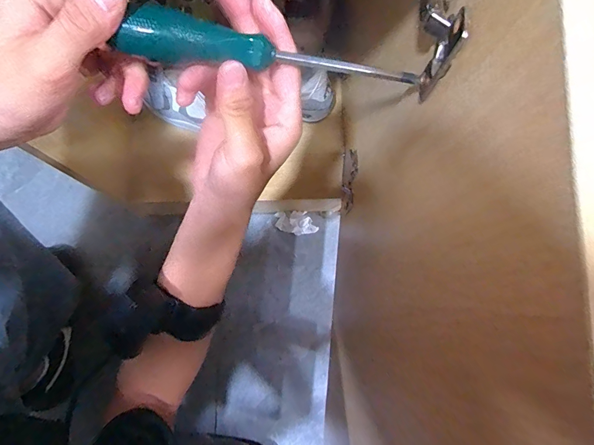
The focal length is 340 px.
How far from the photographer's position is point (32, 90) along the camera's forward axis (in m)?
0.19

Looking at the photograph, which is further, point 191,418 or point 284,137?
point 191,418

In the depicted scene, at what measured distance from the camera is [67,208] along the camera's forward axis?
68.9cm

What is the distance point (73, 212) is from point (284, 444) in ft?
1.95

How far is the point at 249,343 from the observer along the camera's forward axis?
638 millimetres

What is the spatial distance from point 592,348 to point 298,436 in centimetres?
62.4

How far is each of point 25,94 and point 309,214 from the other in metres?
0.54

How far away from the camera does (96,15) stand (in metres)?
0.18

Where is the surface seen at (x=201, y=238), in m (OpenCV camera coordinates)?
(-0.079, 0.013, 0.287)

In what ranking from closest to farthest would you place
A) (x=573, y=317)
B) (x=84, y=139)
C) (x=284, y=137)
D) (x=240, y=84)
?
1. (x=573, y=317)
2. (x=240, y=84)
3. (x=284, y=137)
4. (x=84, y=139)

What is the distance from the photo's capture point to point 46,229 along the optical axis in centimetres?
67.9

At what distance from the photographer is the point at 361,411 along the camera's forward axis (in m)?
0.37

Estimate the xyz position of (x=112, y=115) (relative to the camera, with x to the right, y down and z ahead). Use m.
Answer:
(-0.285, -0.165, 0.534)

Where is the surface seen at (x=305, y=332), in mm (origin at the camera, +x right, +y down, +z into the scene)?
(17, 207, 648)

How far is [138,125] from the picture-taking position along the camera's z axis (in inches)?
24.19

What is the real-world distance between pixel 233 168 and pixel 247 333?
483 millimetres

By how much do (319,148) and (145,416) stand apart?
477mm

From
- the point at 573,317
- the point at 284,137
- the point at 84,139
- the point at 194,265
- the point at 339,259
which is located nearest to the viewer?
the point at 573,317

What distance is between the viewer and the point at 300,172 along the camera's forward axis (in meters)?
0.61

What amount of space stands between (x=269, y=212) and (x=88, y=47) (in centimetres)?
51.1

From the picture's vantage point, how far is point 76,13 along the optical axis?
0.584 feet

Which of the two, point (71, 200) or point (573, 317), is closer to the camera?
point (573, 317)

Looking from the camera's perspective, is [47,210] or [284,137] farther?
[47,210]
